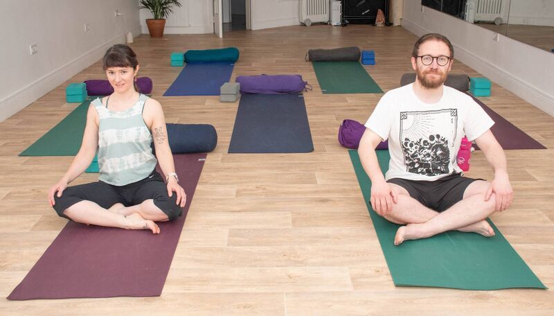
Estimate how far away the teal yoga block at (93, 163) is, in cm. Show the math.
Opposite edges: (97, 155), (85, 172)
True size ≈ 11.4 cm
Size in pixels = √((97 − 85)² + (172 − 155)²) = 21 px
Focal length ≈ 590 px
Depth = focal length × true size ÷ size in pixels = 590 × 11.4 ÷ 21 = 320.3 cm
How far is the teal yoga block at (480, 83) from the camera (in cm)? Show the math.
Opposite edges: (470, 82), (491, 83)
True size ≈ 17.6 cm
Size in pixels = √((491 − 470)² + (83 − 82)²) = 21 px
Depth = focal length × true size ÷ size in pixels = 590 × 17.6 ÷ 21 = 494.5 cm
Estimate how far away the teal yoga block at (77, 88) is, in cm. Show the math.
Opposite edges: (65, 89), (86, 88)
True size ≈ 16.4 cm
Size in pixels = √((86 − 65)² + (89 − 88)²) = 21 px
Depth = focal length × true size ÷ size in pixels = 590 × 16.4 ÷ 21 = 460.8 cm
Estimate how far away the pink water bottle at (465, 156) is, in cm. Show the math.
Opposite edges: (466, 137), (462, 171)
True size ≈ 18.3 cm
Size in pixels = √((466 − 462)² + (171 − 137)²) = 34 px
Depth = focal length × true size ÷ size in pixels = 590 × 18.3 ÷ 34 = 317.6 cm
